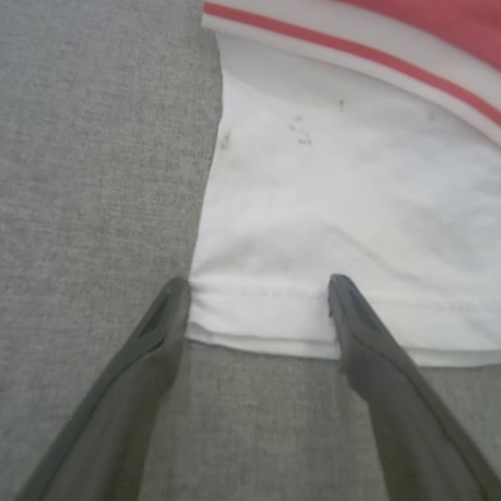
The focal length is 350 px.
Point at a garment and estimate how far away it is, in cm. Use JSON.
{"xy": [416, 183], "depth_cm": 11.9}
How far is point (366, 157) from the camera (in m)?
0.122
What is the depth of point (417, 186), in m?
0.119
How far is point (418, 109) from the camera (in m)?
0.123
